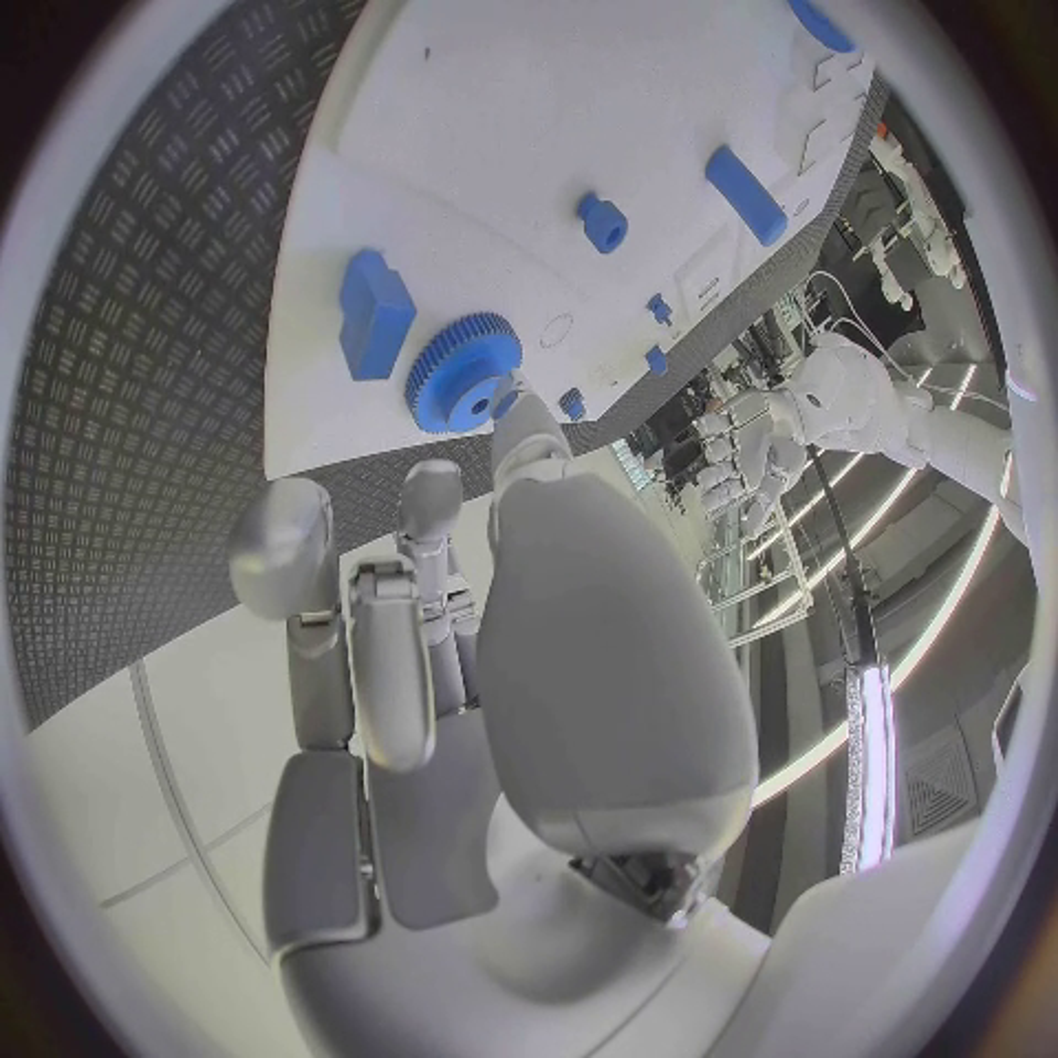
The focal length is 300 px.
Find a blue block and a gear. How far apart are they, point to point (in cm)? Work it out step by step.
Blue block: at (378, 316), depth ≈ 5.9 cm
Gear: at (466, 369), depth ≈ 11.9 cm
Difference in the image plane ≈ 1.8 cm
Depth difference = 11.9 - 5.9 = 6.0 cm
Total distance = √(difference in the image plane² + depth difference²) = √(1.8² + 6.0²) = 6.3 cm
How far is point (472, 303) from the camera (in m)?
0.106
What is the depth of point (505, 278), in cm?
10.5
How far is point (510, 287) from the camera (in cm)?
11.1
